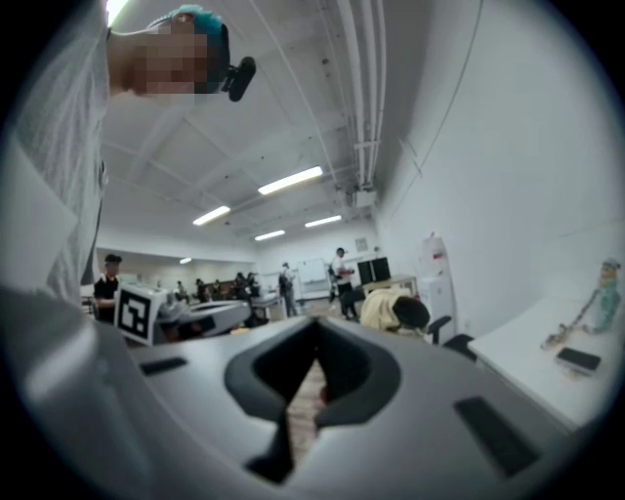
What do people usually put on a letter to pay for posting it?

A postage stamp

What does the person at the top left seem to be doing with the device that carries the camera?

Holding or operating it

So how far is the garment at pixel (384, 308) from point (213, 212), in m? No need to be exact. Leave out the unit.

3.6

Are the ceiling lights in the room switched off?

No, they're on

The garment at pixel (384, 308) — depth, in m? No need to be exact. Leave out the unit.

0.5

distance camera point (415, 176)
I need it in m. No need to be exact. Leave out the unit.

1.6

Nearer to camera: point (309, 259), or point (281, 164)?

point (281, 164)

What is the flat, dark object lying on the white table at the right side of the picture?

Looks like a phone

